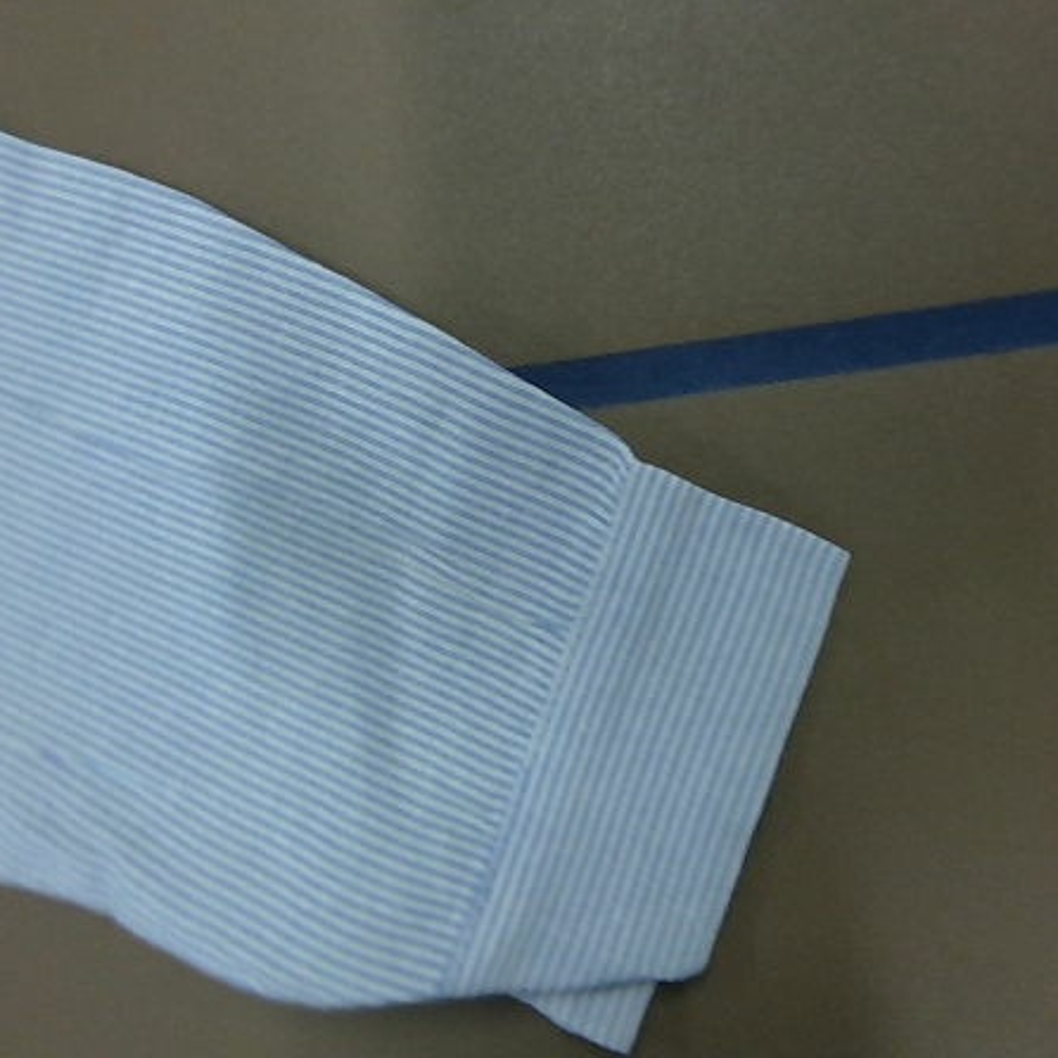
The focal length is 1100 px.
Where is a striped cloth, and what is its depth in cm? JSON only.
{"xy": [231, 620], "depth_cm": 21.5}
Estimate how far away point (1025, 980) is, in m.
0.20
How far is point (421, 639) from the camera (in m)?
0.21
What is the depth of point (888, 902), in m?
0.21
